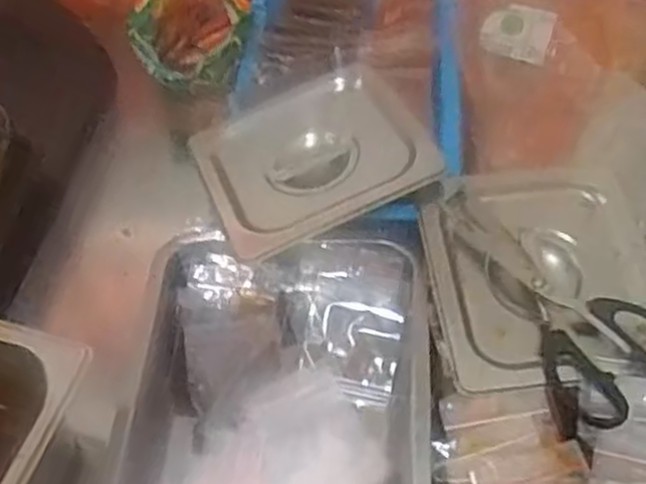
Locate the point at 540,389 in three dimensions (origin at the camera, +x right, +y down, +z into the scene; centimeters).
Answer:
(14.3, 9.7, 50.9)

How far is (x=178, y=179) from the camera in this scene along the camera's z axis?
2.410 feet

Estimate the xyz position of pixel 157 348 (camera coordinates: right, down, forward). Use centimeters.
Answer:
(-12.2, 7.9, 56.8)

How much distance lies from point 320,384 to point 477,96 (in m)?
0.29

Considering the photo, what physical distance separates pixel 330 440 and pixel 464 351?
112 mm

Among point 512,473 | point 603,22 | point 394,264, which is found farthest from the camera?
point 603,22

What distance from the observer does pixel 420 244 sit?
570mm

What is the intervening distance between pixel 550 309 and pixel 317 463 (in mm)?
191

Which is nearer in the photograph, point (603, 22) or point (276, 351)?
point (276, 351)

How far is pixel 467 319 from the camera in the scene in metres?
0.54

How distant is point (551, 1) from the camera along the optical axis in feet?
2.42

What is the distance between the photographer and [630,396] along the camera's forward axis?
502mm

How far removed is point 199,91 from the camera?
2.457 ft

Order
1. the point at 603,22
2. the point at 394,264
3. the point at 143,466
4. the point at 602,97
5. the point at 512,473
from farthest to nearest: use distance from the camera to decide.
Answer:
1. the point at 603,22
2. the point at 602,97
3. the point at 394,264
4. the point at 143,466
5. the point at 512,473

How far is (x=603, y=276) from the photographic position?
0.56m

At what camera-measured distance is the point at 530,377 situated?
51.5cm

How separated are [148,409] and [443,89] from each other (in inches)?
14.22

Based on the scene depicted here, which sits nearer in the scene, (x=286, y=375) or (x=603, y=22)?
(x=286, y=375)

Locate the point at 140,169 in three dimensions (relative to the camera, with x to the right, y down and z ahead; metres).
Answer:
(-0.177, -0.070, 0.744)

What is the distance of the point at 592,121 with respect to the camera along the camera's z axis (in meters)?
0.66

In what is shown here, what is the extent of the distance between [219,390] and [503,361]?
0.666 feet

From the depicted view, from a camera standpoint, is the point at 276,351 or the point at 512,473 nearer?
the point at 512,473

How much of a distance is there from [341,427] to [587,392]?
167 mm
